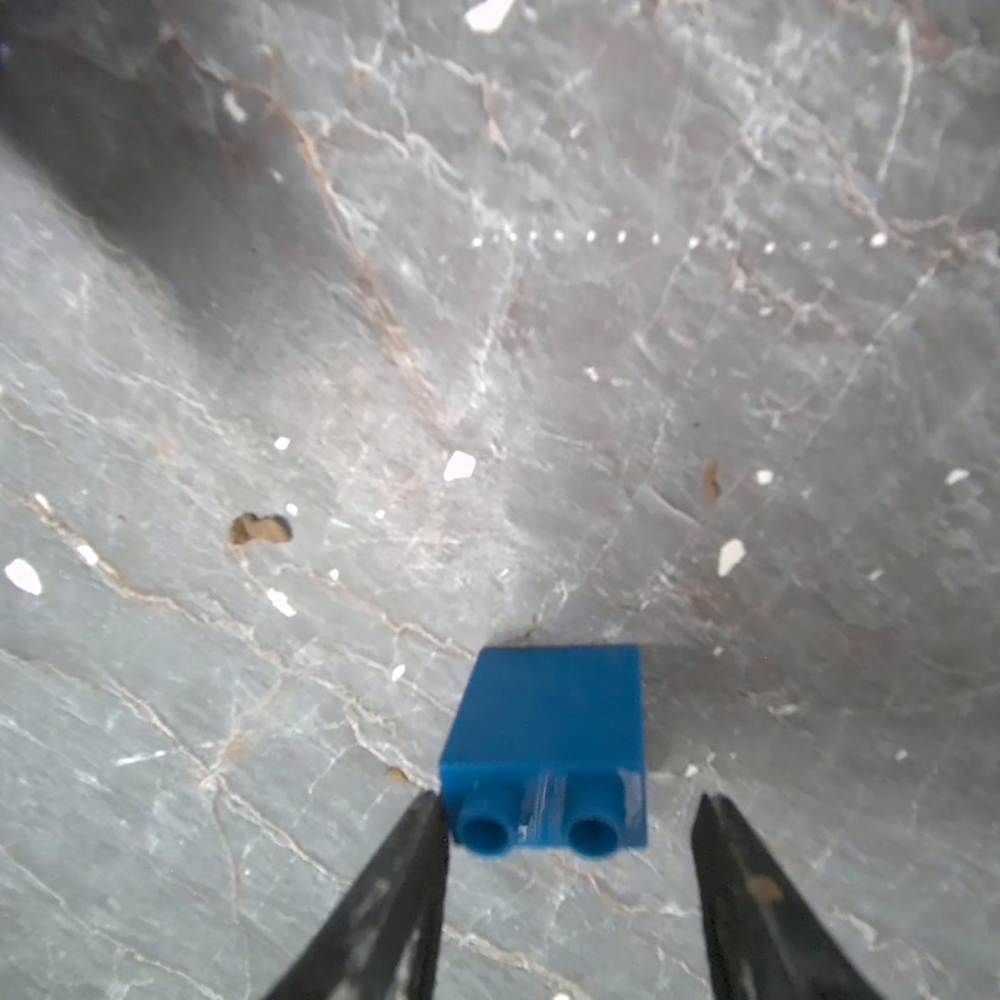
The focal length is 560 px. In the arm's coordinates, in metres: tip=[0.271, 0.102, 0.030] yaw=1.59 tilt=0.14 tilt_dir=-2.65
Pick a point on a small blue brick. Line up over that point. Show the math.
Small blue brick: at (544, 720)
Where the gripper would land: (582, 822)
Gap right in the picture ≈ -0.007 m
Gap up in the picture ≈ 0.015 m
Picture right, in the arm's axes = (cos(yaw), sin(yaw)) = (cos(1.59), sin(1.59)) = (-0.019, 1.000)
Picture up, in the arm's axes = (-sin(yaw), cos(yaw)) = (-1.000, -0.019)
Move = gap right * picture right + gap up * picture up = -0.007 * (-0.019, 1.000) + 0.015 * (-1.000, -0.019) = (-0.015, -0.007) m
Target = tip + move = (0.271, 0.102) + (-0.015, -0.007) = (0.256, 0.095) m
Distance to move = sqrt((-0.015)^2 + (-0.007)^2) = 0.017 m
Lined up before the move (within 0.02 m)? 0.017 < 0.02, so yes
